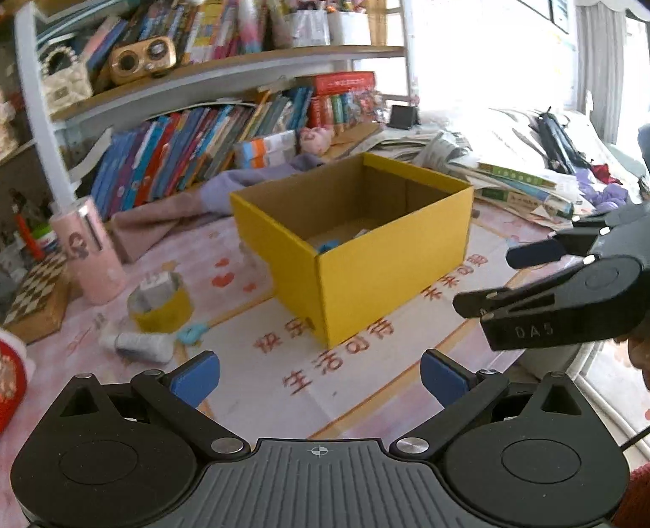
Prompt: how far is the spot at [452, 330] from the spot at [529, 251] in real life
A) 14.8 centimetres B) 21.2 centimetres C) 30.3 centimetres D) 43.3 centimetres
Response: A) 14.8 centimetres

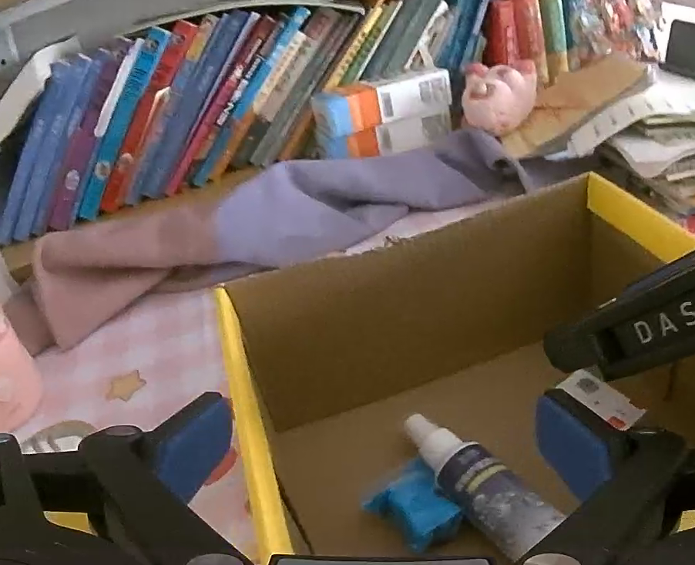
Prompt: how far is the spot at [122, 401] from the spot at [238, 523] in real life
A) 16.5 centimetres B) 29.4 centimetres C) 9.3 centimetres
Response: A) 16.5 centimetres

